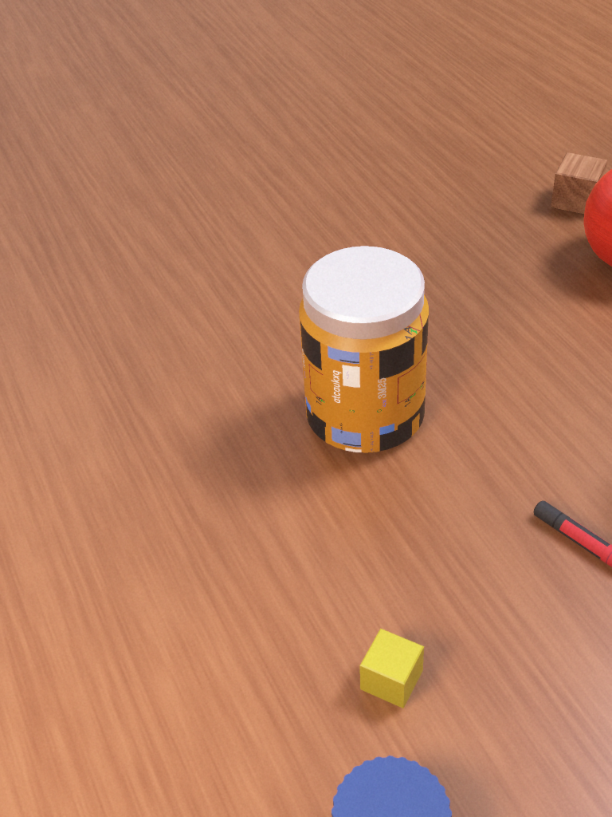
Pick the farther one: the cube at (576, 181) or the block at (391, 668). Probably the cube.
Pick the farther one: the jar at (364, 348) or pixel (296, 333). Probably pixel (296, 333).
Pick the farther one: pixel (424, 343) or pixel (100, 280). Probably pixel (100, 280).
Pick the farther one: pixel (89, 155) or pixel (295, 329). Probably pixel (89, 155).
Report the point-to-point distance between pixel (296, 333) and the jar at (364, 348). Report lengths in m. That's roughly 0.149 m.
